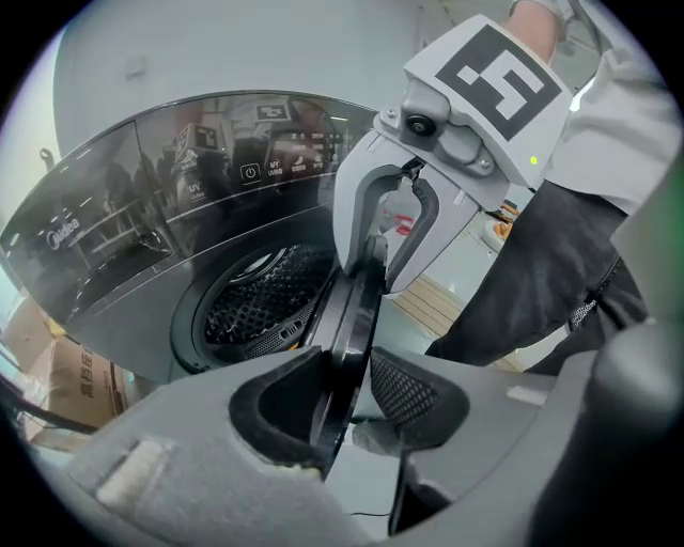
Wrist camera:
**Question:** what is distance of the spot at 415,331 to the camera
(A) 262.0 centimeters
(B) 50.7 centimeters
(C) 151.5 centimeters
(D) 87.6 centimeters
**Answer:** D

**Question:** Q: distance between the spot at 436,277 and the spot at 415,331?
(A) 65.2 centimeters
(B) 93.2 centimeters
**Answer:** A

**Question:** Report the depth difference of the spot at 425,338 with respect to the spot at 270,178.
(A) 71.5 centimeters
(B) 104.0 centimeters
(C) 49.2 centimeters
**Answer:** A

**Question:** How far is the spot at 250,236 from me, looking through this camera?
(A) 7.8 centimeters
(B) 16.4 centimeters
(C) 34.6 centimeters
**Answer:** B

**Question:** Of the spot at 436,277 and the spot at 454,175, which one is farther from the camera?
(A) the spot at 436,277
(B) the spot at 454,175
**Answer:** A

